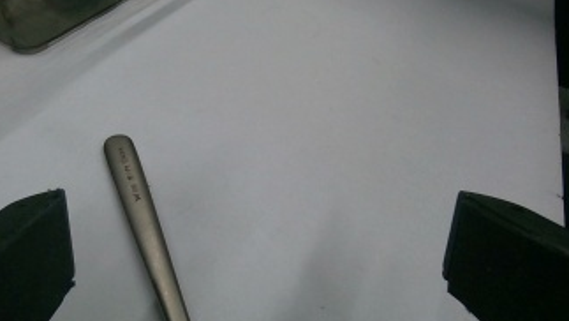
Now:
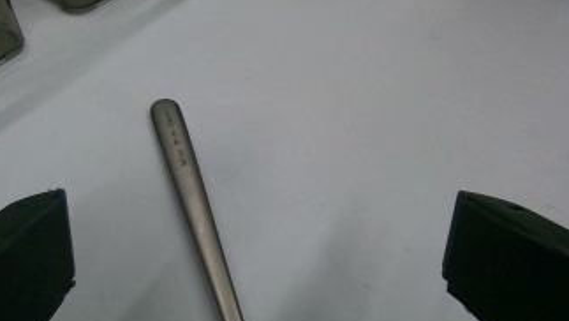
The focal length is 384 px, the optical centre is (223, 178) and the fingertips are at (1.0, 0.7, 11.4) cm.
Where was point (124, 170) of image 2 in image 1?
[77, 208]
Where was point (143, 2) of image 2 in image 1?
[95, 40]
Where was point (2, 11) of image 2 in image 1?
out of view
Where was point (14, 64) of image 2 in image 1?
out of view
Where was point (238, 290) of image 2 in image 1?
out of view
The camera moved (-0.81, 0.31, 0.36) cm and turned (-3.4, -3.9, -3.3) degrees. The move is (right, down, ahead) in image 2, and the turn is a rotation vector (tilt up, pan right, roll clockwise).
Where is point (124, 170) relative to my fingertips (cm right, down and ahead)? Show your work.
Match in image 1: (77, 208)
Lens distortion: small
Without the rotation = (77, 208) rotated by (3.4, 3.9, 3.3) degrees = (106, 177)
Parallax in x = 106 − 124 = -18 px
Pixels from centre = 106 − 223 = -117 px
Depth = (focal length × move right − pixels from centre × move ahead) ÷ parallax = (384 × (-0.81) − (-117) × 0.36) ÷ (-18) = (-311.04 − (-42.12)) ÷ (-18) = -268.92 ÷ (-18) = 14.9 cm
Right of the camera = (x − centre x) × depth ÷ focal length = (124 − 223) × 14.9 ÷ 384 = -3.8 cm
Down from the camera = (y − centre y) × depth ÷ focal length = (170 − 178) × 14.9 ÷ 384 = -0.3 cm
From the fingertips = (right, down, depth) − fingertips = (-3.8, -0.3, 14.9) − (1.0, 0.7, 11.4) = (-4.8, -1.0, 3.5) cm
Would closing now pinch that exact spot? no
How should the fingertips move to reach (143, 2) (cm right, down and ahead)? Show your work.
Match in image 1: (95, 40)
Lens distortion: small
Without the rotation = (95, 40) rotated by (3.4, 3.9, 3.3) degrees = (130, 10)
Parallax in x = 130 − 143 = -13 px
Pixels from centre = 130 − 223 = -93 px
Depth = (focal length × move right − pixels from centre × move ahead) ÷ parallax = (384 × (-0.81) − (-93) × 0.36) ÷ (-13) = (-311.04 − (-33.48)) ÷ (-13) = -277.56 ÷ (-13) = 21.4 cm
Right of the camera = (x − centre x) × depth ÷ focal length = (143 − 223) × 21.4 ÷ 384 = -4.5 cm
Down from the camera = (y − centre y) × depth ÷ focal length = (2 − 178) × 21.4 ÷ 384 = -9.8 cm
From the fingertips = (right, down, depth) − fingertips = (-4.5, -9.8, 21.4) − (1.0, 0.7, 11.4) = (-5.5, -10.5, 10.0) cm
Would closing now pinch that exact spot? no
